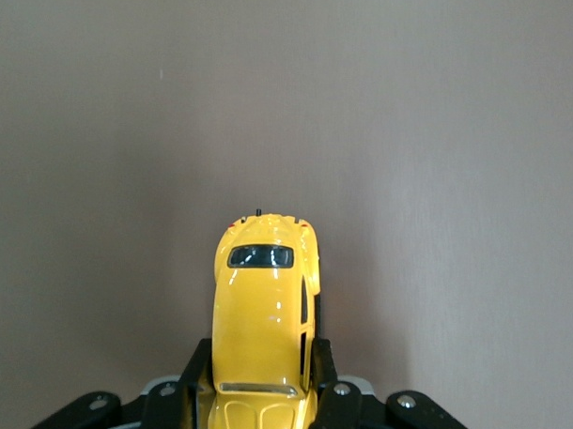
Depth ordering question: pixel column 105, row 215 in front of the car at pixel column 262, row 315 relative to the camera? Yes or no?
No.
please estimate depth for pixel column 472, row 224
Roughly 16.0 cm.
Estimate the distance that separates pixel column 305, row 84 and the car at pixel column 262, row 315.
Roughly 11.5 cm.
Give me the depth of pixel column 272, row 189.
Roughly 17.6 cm.
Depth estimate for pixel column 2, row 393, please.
Roughly 18.2 cm.
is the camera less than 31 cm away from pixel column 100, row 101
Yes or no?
Yes.
